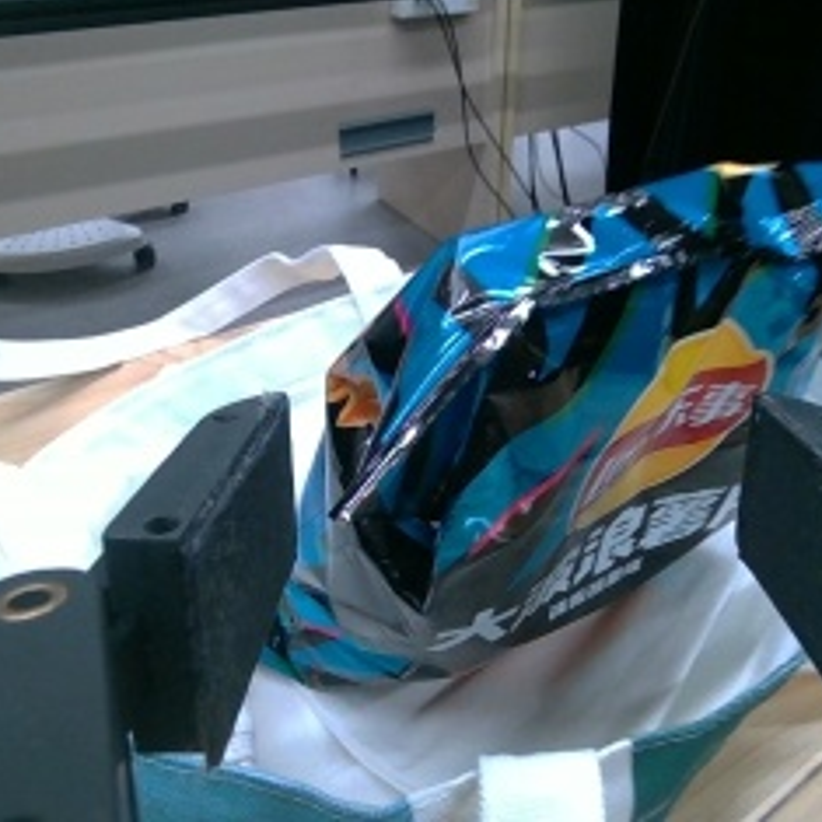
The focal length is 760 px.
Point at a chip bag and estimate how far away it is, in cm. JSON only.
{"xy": [564, 362], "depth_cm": 14.2}
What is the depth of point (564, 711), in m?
0.233
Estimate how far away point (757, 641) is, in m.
0.201
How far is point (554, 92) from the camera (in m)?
1.609
